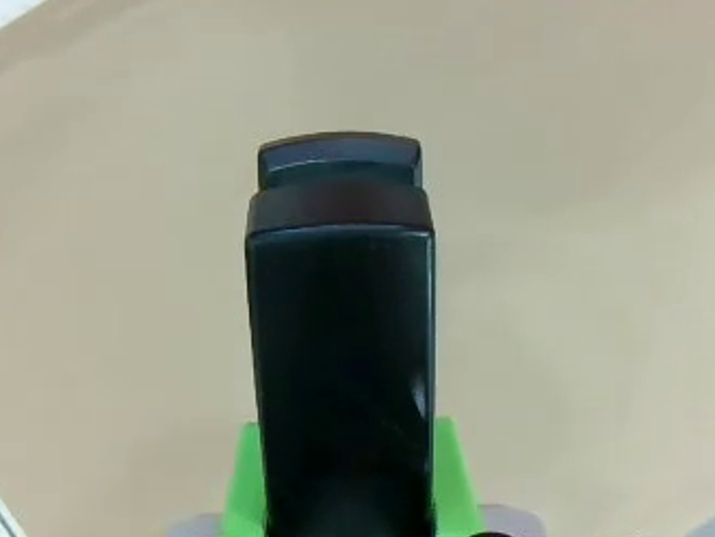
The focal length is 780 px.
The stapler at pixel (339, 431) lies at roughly 11.1 cm from the camera.
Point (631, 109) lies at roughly 44.9 cm from the camera.
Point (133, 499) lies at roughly 46.1 cm from the camera.
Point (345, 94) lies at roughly 43.2 cm from the camera.
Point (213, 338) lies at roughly 44.8 cm from the camera.
